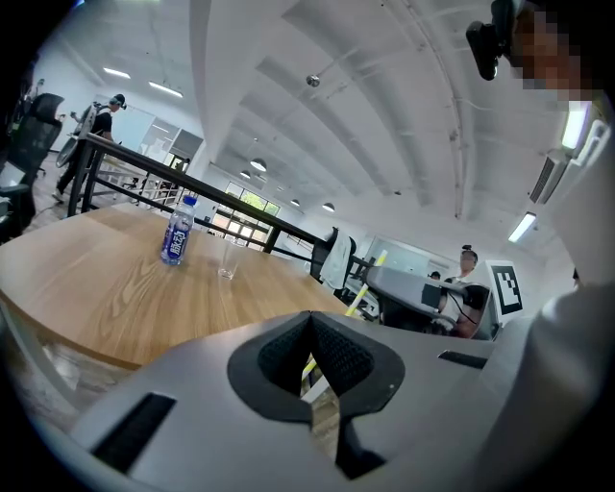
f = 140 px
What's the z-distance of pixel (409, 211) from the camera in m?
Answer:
Looks like 4.60 m.
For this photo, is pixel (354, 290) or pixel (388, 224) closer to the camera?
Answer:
That would be pixel (354, 290).
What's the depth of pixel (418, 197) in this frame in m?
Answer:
Somewhere near 3.98 m.
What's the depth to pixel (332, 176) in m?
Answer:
The depth is 5.36 m.
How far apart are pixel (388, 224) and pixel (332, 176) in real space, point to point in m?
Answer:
Best guess: 2.91 m.
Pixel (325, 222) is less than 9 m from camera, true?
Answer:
Yes.
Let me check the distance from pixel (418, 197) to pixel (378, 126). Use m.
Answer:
Roughly 2.75 m.
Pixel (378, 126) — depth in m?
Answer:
The depth is 2.51 m.
